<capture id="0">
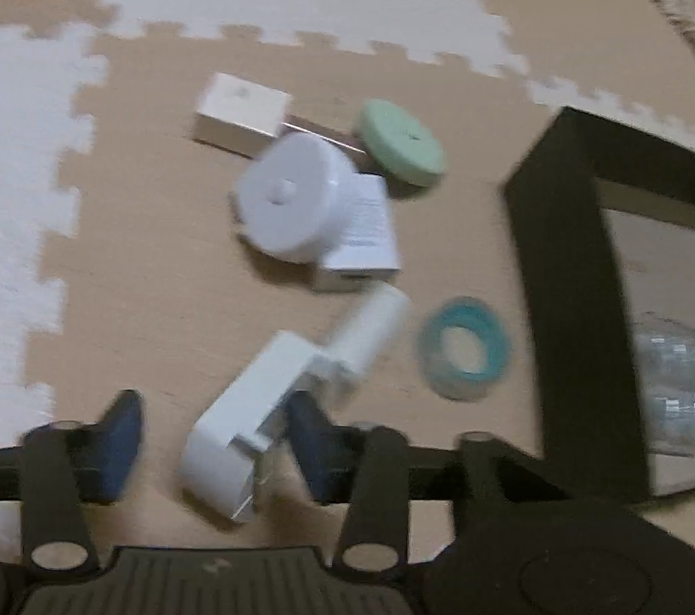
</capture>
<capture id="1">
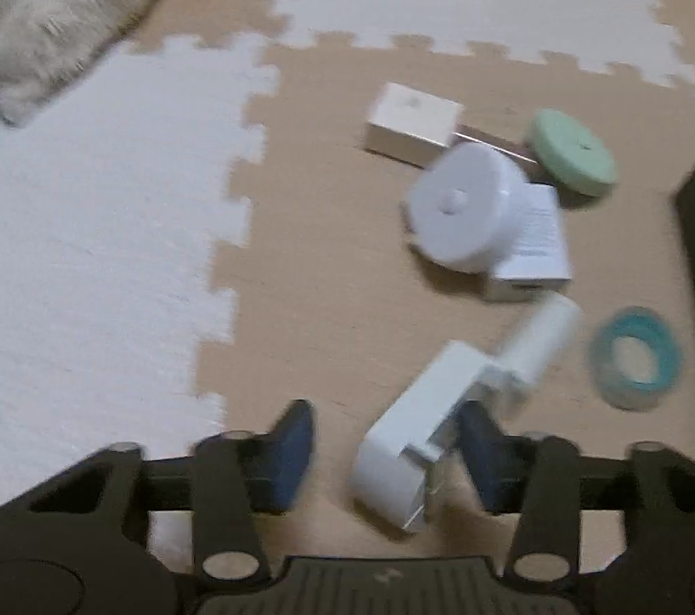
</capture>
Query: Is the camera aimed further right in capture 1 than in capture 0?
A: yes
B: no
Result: B: no
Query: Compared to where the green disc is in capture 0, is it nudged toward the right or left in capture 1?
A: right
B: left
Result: A: right
